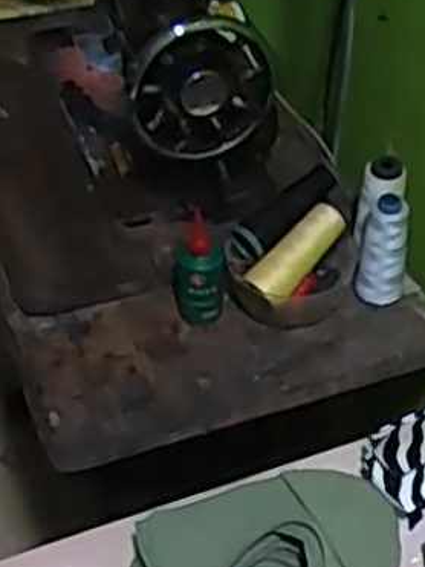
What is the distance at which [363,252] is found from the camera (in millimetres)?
963

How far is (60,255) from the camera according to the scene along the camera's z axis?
107.4cm

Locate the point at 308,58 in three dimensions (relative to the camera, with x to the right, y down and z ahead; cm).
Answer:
(12.4, -28.5, 130.8)

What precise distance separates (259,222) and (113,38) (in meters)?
0.39

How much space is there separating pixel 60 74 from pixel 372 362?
0.57 metres

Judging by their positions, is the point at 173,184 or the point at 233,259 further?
the point at 173,184

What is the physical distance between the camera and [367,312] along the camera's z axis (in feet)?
3.25

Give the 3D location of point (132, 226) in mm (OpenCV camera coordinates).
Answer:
(-81, -57, 1060)

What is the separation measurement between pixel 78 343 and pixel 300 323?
0.689 ft

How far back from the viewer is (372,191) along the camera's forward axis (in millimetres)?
975

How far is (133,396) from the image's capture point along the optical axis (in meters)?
0.90

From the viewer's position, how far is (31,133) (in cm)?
119.7

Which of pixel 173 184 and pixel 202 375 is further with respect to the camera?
pixel 173 184

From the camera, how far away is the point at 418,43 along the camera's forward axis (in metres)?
1.03

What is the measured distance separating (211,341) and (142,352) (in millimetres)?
65

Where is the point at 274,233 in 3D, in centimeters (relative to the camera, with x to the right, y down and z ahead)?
(6.1, -4.8, 98.0)

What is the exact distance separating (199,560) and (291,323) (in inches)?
12.29

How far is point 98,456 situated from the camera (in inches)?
34.36

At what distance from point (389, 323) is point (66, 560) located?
40.2 cm

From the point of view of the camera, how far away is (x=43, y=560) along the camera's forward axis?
76.5 cm
